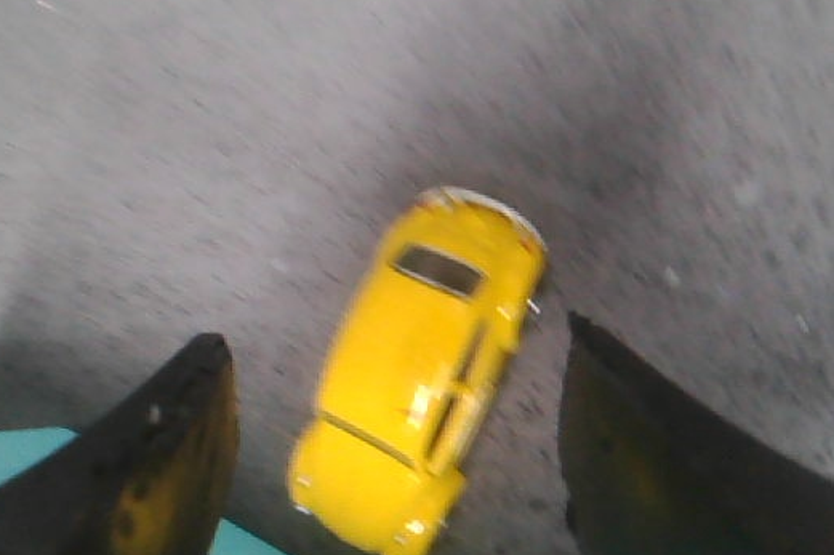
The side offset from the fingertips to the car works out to 1.2 cm right.
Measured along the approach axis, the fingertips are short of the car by 7.9 cm.
